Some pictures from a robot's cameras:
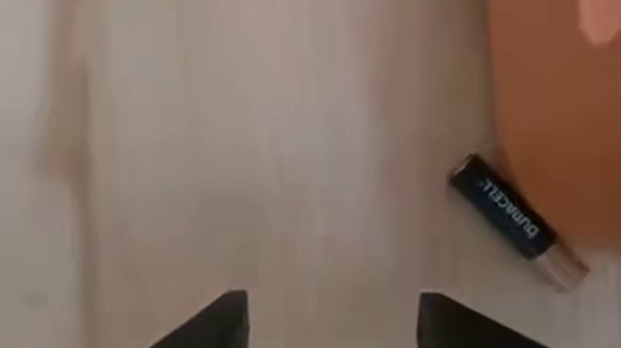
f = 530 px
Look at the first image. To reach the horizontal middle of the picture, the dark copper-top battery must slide left.
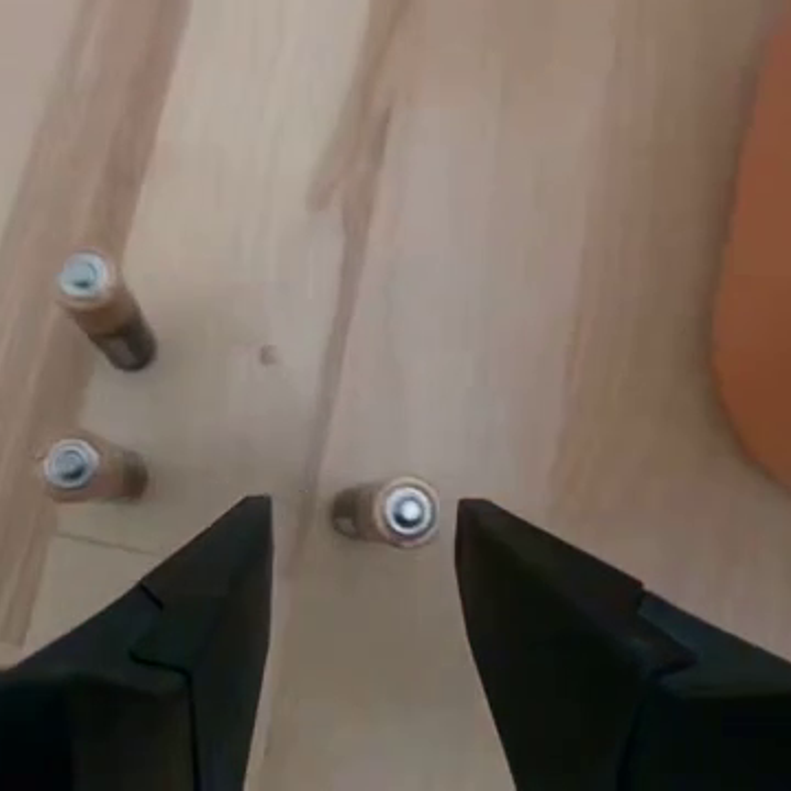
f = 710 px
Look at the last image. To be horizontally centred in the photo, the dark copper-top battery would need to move right.
